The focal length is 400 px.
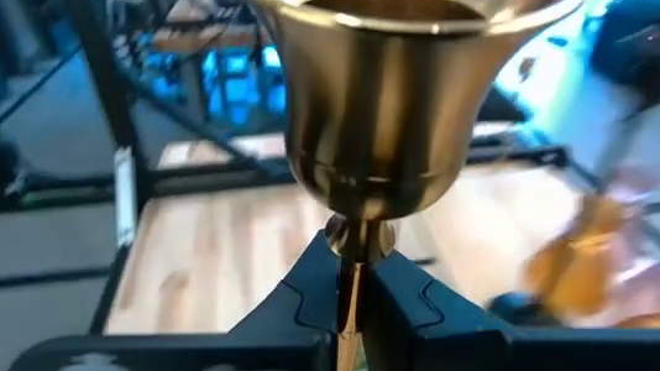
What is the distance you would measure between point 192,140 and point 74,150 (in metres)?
1.93

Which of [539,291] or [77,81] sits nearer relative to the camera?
[539,291]

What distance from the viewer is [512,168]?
0.75 m

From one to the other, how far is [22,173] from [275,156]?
44.9cm

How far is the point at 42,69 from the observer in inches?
136.14

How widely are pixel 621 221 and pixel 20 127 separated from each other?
10.725ft

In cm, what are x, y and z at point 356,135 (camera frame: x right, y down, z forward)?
(0.4, -0.8, 6.5)

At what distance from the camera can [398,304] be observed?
0.07 meters

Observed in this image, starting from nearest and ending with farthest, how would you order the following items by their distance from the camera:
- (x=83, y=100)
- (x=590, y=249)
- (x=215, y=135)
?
(x=590, y=249) < (x=215, y=135) < (x=83, y=100)

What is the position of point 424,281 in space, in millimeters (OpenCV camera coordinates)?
(18, 18, 76)

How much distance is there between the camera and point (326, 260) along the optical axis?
0.09 m

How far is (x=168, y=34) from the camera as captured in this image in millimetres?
1566

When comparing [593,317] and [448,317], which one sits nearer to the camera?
[448,317]

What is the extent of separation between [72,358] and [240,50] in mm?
1695

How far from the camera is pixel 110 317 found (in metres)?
0.51

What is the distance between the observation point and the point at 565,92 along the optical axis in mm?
3170

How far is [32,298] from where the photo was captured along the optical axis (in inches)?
58.48

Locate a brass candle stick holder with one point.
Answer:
(397, 81)
